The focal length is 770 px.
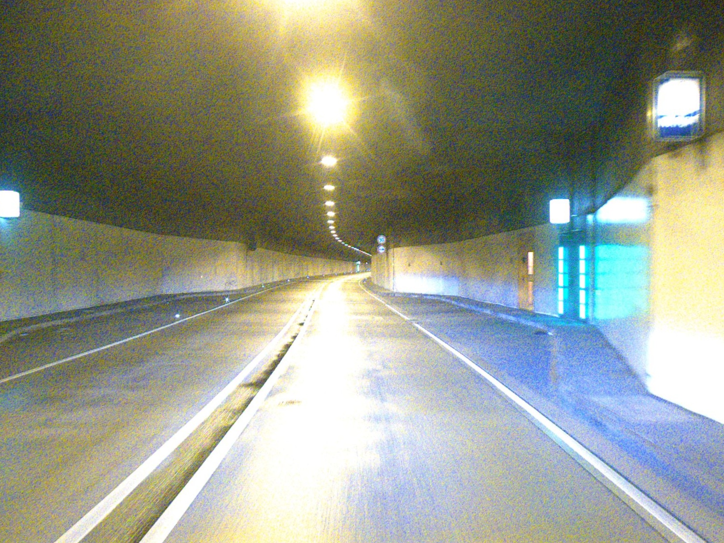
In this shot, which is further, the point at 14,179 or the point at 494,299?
the point at 494,299

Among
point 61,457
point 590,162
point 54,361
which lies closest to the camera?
point 61,457

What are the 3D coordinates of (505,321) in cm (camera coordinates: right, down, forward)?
(382, 127, 2045)

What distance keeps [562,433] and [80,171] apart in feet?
71.8

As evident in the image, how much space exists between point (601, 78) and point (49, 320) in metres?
14.8

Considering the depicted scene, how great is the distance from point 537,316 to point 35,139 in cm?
1449

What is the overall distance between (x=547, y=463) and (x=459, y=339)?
10275 mm

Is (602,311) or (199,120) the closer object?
(602,311)

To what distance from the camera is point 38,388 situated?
10.0m

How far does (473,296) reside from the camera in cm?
3269

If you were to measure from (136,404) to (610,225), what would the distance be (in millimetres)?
10144

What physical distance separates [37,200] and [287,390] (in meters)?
14.9

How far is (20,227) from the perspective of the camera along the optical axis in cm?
2056

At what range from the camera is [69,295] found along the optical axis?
24140mm

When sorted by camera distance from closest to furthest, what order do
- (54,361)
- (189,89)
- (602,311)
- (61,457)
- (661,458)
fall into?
(661,458) → (61,457) → (54,361) → (189,89) → (602,311)

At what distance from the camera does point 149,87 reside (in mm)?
15557

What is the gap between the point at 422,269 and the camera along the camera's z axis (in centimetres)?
4357

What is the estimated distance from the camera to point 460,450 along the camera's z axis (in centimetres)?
666

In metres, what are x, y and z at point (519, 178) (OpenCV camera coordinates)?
(5.35, -2.99, 25.95)

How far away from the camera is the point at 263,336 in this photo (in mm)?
16989

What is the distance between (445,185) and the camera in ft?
112

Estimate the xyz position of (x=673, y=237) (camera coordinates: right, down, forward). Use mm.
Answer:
(3397, -350, 8288)
